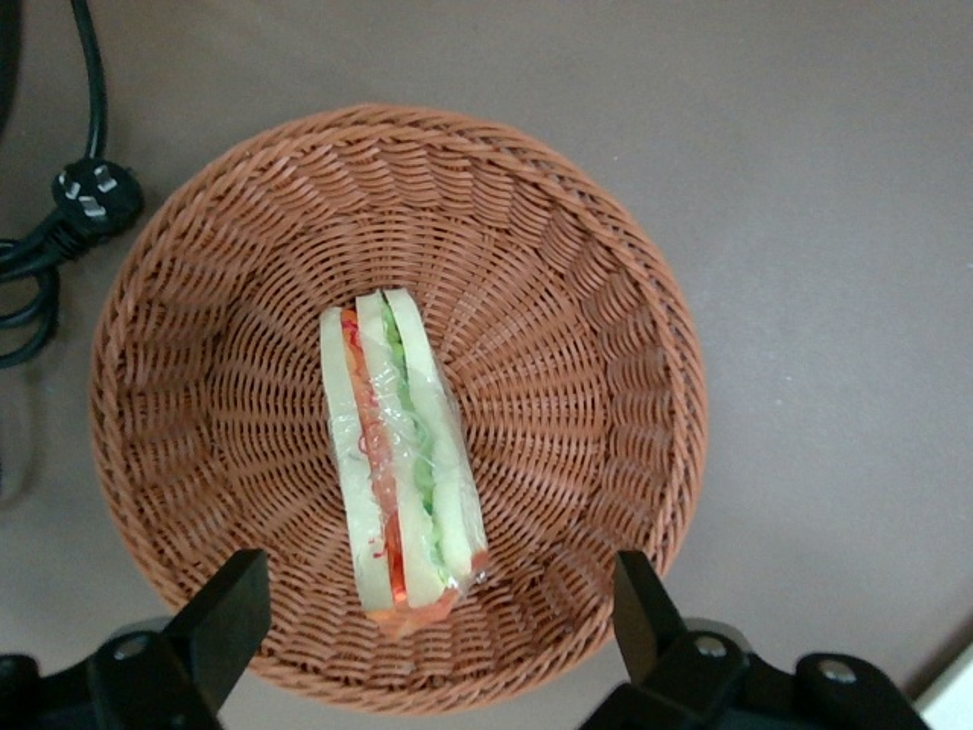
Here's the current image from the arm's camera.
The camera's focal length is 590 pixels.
Ignoring sideways offset, the reddish-brown wicker basket at (595, 320) is ahead of the fingertips along the gripper's pointing direction by 14.9 cm.
Relative to my fingers, the reddish-brown wicker basket at (595, 320) is on my right.
Seen from the wrist camera, the sandwich at (400, 466) is offset from the fingertips by 2.3 cm left.
Measured along the approach axis, the fingertips are short of the sandwich at (400, 466) by 7.1 cm.
